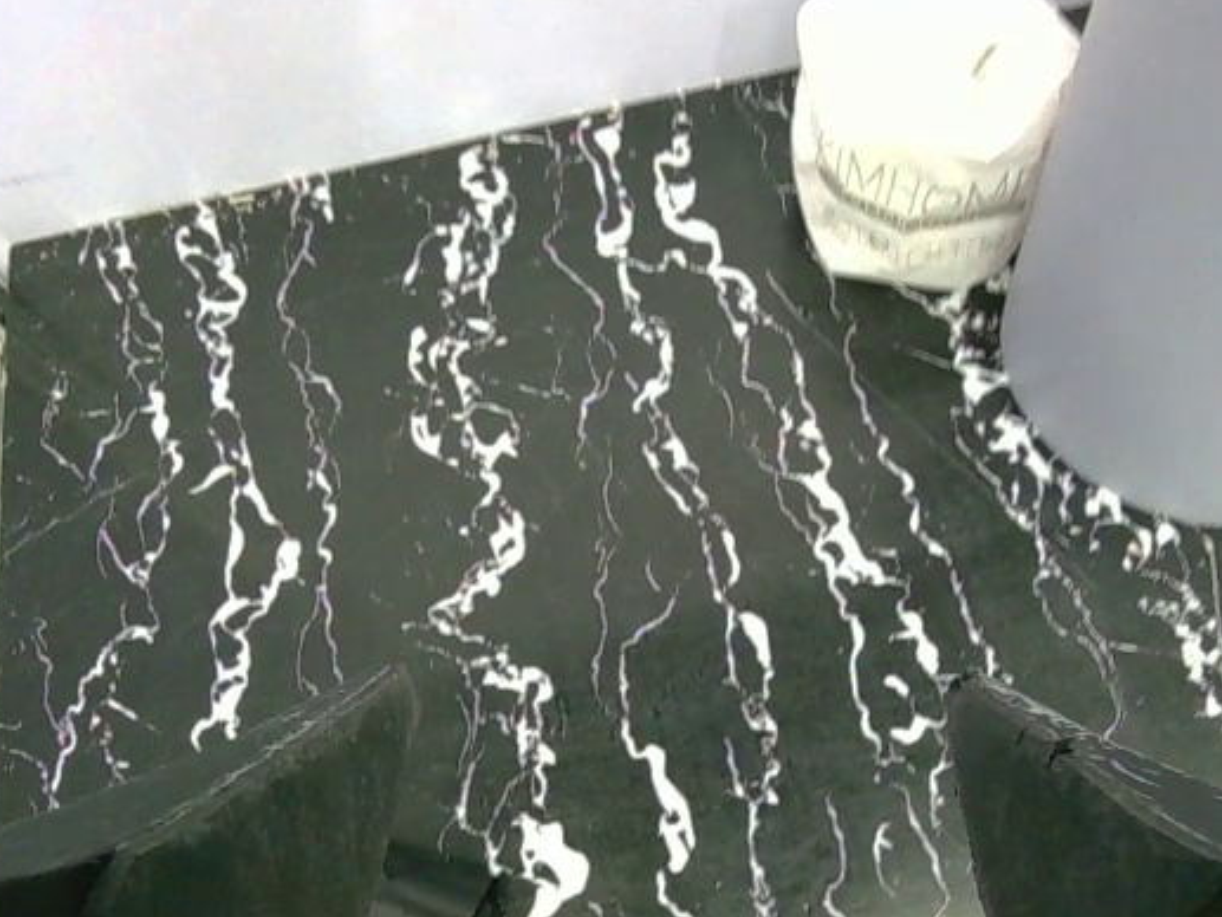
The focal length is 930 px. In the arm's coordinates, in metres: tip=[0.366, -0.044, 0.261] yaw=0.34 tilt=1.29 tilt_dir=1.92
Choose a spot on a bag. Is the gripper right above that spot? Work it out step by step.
Bag: pixel (927, 100)
Where the gripper would land: (710, 869)
Gap right in the image ≈ 0.098 m
Gap up in the image ≈ 0.305 m
Image right, in the arm's axes = (cos(yaw), sin(yaw)) = (cos(0.34), sin(0.34)) = (0.943, 0.333)
Image up, in the arm's axes = (-sin(yaw), cos(yaw)) = (-0.333, 0.943)
Move = gap right * image right + gap up * image up = 0.098 * (0.943, 0.333) + 0.305 * (-0.333, 0.943) = (-0.009, 0.320) m
Goal = tip + move = (0.366, -0.044) + (-0.009, 0.320) = (0.357, 0.276) m
Length of the move = sqrt((-0.009)^2 + 0.320^2) = 0.320 m
Lined up (within 0.02 m)? 0.320 >= 0.02, so no
